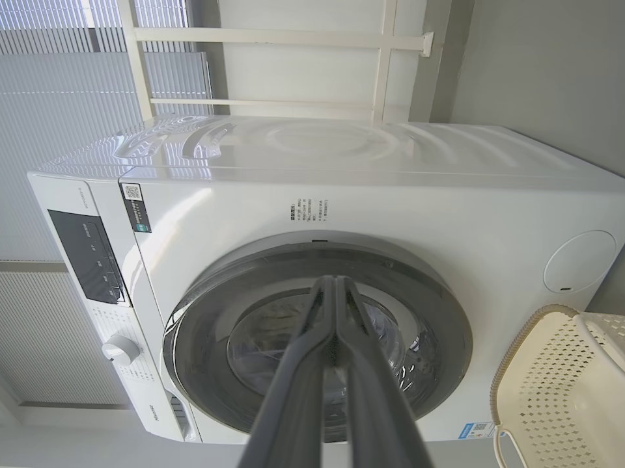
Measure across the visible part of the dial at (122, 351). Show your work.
Physical span ≈ 5.2 cm
Endpoints: (109, 338), (131, 361)
Apparent span = √((131 - 109)² + (361 - 338)²) = 32 px
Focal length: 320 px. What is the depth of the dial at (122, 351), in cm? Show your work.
Distance from the camera = focal length · physical span / apparent span = 320 · 5.2 / 32 = 52.0 cm
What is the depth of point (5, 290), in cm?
135.0
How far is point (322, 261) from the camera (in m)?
0.366
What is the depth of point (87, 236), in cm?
39.4
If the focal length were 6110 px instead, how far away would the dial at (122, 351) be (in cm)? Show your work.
Distance from the camera = focal length · physical span / apparent span = 6110 · 5.2 / 32 = 992.9 cm
